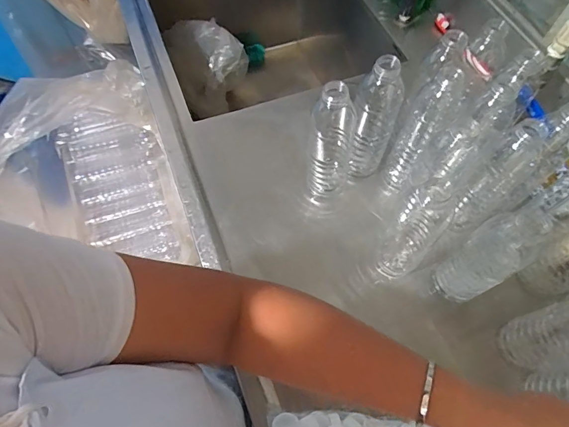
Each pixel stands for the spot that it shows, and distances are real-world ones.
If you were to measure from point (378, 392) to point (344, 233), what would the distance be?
0.989 feet

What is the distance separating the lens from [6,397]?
0.546 feet

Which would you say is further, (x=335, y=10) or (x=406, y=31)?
(x=335, y=10)

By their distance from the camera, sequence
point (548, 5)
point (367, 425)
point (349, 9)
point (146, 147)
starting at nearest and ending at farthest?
point (367, 425) → point (548, 5) → point (146, 147) → point (349, 9)

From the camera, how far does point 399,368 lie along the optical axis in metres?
0.306

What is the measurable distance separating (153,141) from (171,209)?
0.181m

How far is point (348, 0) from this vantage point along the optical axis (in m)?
1.154

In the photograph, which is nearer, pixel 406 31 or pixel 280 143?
pixel 280 143

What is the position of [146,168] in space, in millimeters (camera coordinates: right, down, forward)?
(-358, -117, 1000)

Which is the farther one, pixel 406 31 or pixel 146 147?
pixel 146 147

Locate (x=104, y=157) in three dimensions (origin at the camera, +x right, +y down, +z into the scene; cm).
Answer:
(-45.5, -14.1, 97.1)

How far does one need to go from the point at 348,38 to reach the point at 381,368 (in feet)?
3.949

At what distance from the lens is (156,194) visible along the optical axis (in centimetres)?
101.0

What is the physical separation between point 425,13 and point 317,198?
0.509m

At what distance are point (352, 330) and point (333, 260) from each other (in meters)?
0.263

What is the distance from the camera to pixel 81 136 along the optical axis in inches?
37.75

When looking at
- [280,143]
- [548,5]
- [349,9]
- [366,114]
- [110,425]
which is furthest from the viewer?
[349,9]

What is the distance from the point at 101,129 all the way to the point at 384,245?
29.97 inches

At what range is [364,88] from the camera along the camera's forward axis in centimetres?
50.2

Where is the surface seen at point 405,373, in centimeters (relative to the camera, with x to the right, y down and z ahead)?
(9.5, 12.7, 30.4)

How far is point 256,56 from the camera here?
1257mm

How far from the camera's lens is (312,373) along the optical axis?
1.037 feet

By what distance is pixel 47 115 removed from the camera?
0.782m
